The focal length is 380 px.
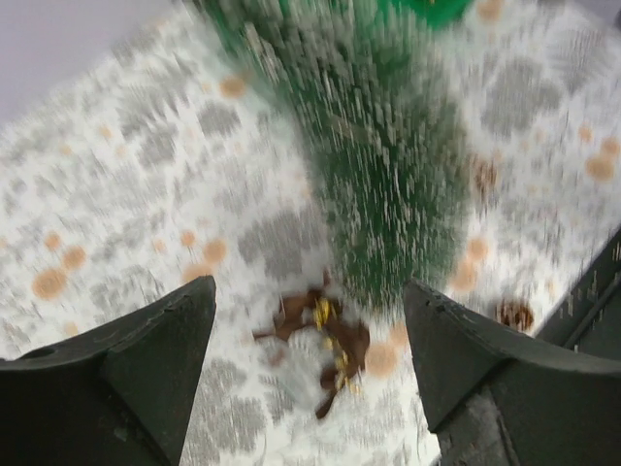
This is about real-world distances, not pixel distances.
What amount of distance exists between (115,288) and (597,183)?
0.65 m

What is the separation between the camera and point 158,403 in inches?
3.72

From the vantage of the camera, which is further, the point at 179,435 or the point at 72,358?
the point at 179,435

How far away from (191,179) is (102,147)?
0.455 ft

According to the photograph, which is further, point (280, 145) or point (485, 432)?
point (280, 145)

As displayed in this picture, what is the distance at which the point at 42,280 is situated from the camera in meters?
0.46

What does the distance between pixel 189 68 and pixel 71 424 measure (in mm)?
596

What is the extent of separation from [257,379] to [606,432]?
41.6 centimetres

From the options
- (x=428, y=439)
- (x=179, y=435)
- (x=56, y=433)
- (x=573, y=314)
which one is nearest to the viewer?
(x=56, y=433)

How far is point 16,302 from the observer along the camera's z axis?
454mm

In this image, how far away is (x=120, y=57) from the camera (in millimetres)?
570

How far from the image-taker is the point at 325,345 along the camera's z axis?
44.2 cm

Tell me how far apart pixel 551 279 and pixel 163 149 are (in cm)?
53.8

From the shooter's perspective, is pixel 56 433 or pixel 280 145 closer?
pixel 56 433

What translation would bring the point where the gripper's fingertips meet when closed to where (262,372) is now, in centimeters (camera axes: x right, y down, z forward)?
(-5.5, 13.6, 28.4)

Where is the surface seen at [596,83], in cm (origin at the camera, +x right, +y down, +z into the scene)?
(42.9, -23.2, 56.5)

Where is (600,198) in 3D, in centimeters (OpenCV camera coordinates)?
(39.0, -5.1, 50.6)

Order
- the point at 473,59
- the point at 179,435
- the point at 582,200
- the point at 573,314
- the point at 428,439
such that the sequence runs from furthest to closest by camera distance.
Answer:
the point at 473,59 > the point at 582,200 > the point at 573,314 > the point at 428,439 > the point at 179,435

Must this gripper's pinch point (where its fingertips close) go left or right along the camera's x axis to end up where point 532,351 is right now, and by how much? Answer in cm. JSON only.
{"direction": "right", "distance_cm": 4.6}

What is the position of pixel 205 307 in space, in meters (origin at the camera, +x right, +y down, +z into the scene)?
(-0.038, 0.025, 0.135)

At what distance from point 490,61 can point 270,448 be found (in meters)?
0.61

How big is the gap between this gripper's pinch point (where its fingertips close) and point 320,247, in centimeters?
33.1

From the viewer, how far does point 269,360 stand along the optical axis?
1.432 ft

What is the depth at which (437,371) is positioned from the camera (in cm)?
10.8

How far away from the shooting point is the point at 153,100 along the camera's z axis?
547mm

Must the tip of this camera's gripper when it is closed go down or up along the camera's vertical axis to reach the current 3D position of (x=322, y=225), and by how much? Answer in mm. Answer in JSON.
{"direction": "up", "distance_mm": 33}

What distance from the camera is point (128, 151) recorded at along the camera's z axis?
520mm
